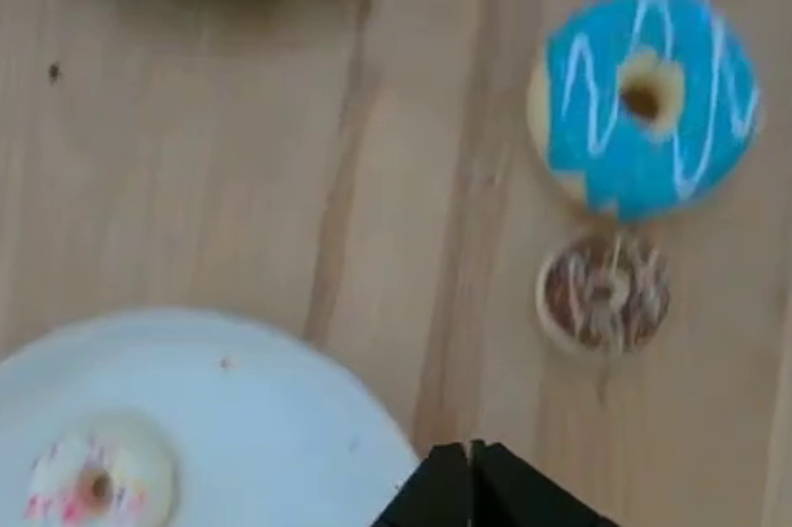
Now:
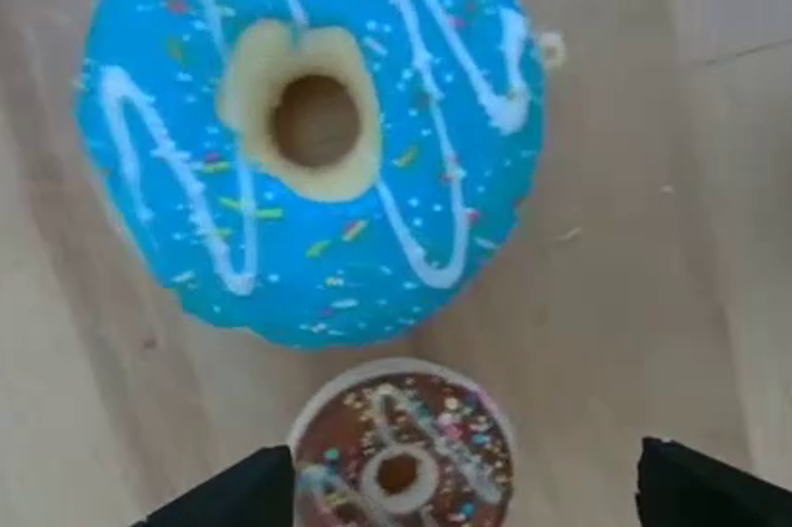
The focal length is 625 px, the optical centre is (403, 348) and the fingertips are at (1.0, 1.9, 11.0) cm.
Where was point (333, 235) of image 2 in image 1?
[645, 147]
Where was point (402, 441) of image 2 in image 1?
[621, 267]
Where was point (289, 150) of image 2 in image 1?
[628, 110]
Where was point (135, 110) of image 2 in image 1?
[583, 57]
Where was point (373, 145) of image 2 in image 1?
[674, 119]
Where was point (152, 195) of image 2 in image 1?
[574, 94]
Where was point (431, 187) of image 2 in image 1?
[695, 148]
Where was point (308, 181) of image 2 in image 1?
[638, 123]
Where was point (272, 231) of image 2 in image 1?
[619, 135]
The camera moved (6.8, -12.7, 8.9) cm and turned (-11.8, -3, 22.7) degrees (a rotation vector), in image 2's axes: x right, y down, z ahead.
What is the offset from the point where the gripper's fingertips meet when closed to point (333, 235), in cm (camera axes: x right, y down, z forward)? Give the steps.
In image 1: (645, 147)
Lens distortion: small
Without the rotation = (645, 147) rotated by (11.8, 3, -22.7) degrees = (575, -110)
Shift in y = -110 - 235 = -345 px
Pixels from centre = -110 - 348 = -458 px
Depth = (focal length * move down - pixels from centre * move ahead) / shift = (625 * (-12.7) - (-458) * 8.9) / (-345) = (-7937.5 - (-4076.2)) / (-345) = -3861.3 / (-345) = 11.2 cm
Right of the camera = (x - centre x) * depth / focal length = (333 - 403) * 11.2 / 625 = -1.3 cm
Down from the camera = (y - centre y) * depth / focal length = (235 - 348) * 11.2 / 625 = -2.0 cm
Offset = (right, down, depth) - fingertips = (-1.3, -2.0, 11.2) - (1.0, 1.9, 11.0) = (-2.3, -3.9, 0.2) cm
If I closed now, would that point be between the fingertips? no
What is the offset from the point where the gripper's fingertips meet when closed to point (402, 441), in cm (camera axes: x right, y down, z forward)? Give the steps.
In image 1: (621, 267)
Lens distortion: small
Without the rotation = (621, 267) rotated by (11.8, 3, -22.7) degrees = (594, 37)
Shift in y = 37 - 441 = -404 px
Pixels from centre = 37 - 348 = -311 px
Depth = (focal length * move down - pixels from centre * move ahead) / shift = (625 * (-12.7) - (-311) * 8.9) / (-404) = (-7937.5 - (-2767.9)) / (-404) = -5169.6 / (-404) = 12.8 cm
Right of the camera = (x - centre x) * depth / focal length = (402 - 403) * 12.8 / 625 = 0.0 cm
Down from the camera = (y - centre y) * depth / focal length = (441 - 348) * 12.8 / 625 = 1.9 cm
Offset = (right, down, depth) - fingertips = (0.0, 1.9, 12.8) - (1.0, 1.9, 11.0) = (-1.0, 0.0, 1.8) cm
If I closed now, would that point be between the fingertips? no
